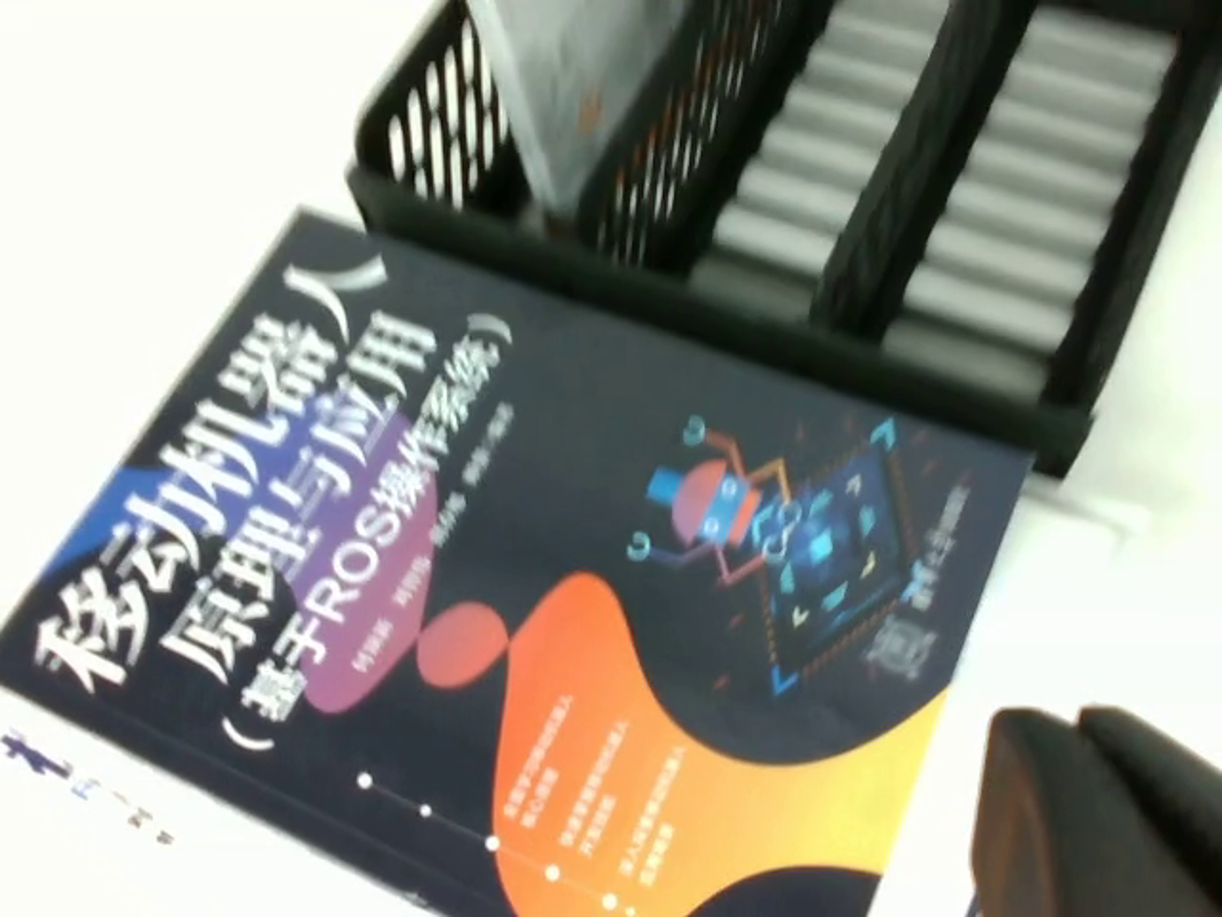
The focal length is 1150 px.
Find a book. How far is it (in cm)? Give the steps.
Location: (548, 606)
Endpoints: (115, 473), (925, 748)
Size in pixels = sqrt((925 - 115)**2 + (748 - 473)**2) = 855 px
Real size ~ 24.2 cm
Depth = focal length * real size / size in pixels = 1150 * 24.2 / 855 = 32.5 cm
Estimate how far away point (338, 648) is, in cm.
31.4
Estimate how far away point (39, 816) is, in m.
0.34
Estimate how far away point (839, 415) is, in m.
0.33
